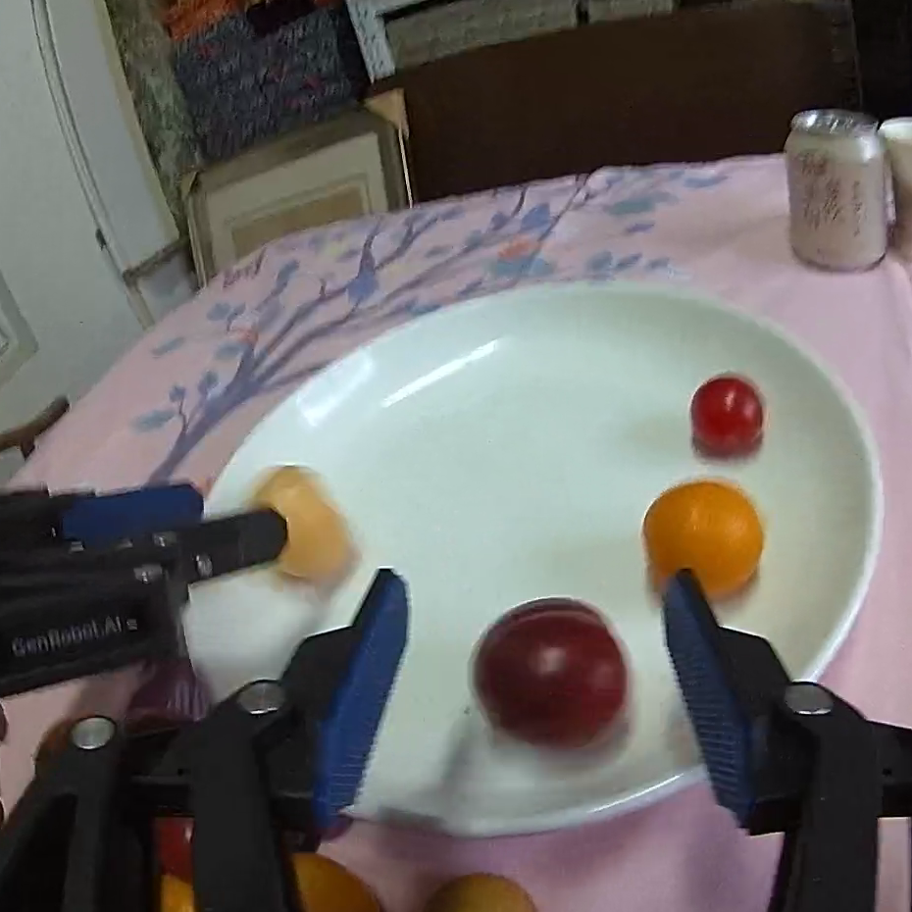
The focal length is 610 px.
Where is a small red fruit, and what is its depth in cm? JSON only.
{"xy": [728, 409], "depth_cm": 21.6}
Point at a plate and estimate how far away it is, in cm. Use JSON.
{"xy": [493, 448], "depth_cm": 26.5}
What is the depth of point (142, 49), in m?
1.06
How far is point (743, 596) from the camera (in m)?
0.17
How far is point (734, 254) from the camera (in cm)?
37.3
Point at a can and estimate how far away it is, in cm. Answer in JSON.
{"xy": [836, 166], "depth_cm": 29.2}
